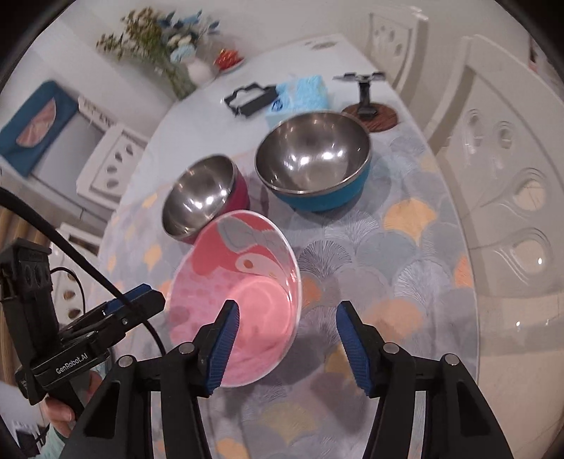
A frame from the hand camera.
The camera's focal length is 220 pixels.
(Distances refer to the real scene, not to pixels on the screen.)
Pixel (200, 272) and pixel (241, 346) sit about 9.0 centimeters from each other.
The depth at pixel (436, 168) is 19.8 centimeters.
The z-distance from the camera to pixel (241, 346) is 21.2 centimeters.
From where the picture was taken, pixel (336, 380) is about 16.9 centimeters away.
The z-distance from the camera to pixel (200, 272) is 21.5 centimeters.
